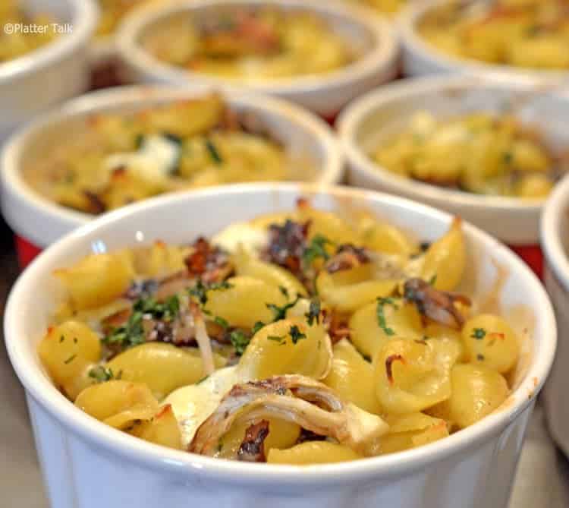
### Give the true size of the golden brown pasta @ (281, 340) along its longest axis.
8.2 centimeters

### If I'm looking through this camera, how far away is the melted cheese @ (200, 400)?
24.3 centimeters

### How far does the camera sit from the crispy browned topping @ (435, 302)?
26.3 centimeters

